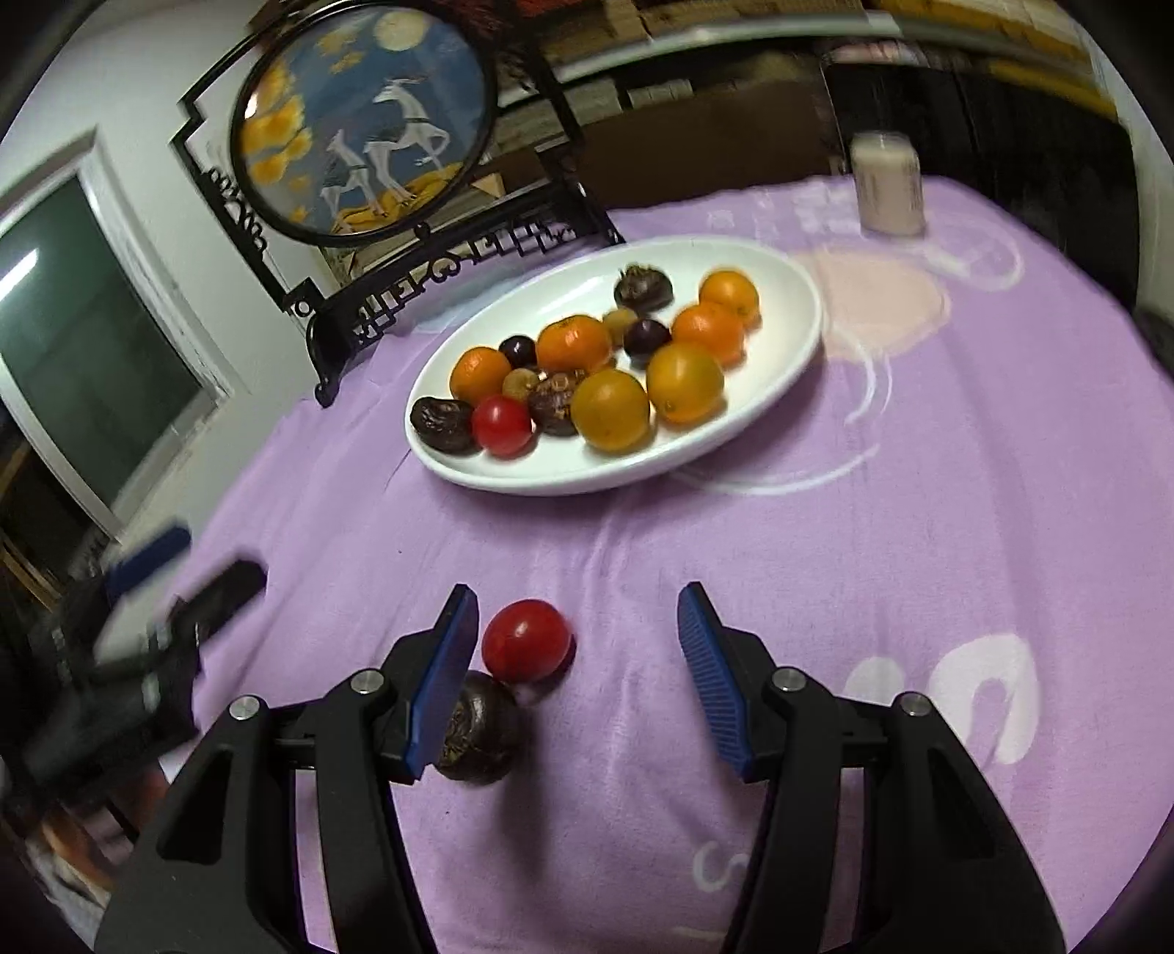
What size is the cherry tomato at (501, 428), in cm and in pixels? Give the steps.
Real size: about 3.2 cm
Endpoints: (501, 395), (501, 456)
Apparent size = 456 - 395 = 61 px
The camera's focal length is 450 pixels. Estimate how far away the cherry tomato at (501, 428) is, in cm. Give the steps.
Depth = focal length * real size / apparent size = 450 * 3.2 / 61 = 23.6 cm
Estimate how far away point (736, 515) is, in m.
0.174
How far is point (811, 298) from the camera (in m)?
0.201
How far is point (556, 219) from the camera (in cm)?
44.9
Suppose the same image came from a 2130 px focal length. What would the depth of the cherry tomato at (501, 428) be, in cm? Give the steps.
Depth = focal length * real size / apparent size = 2130 * 3.2 / 61 = 111.7 cm
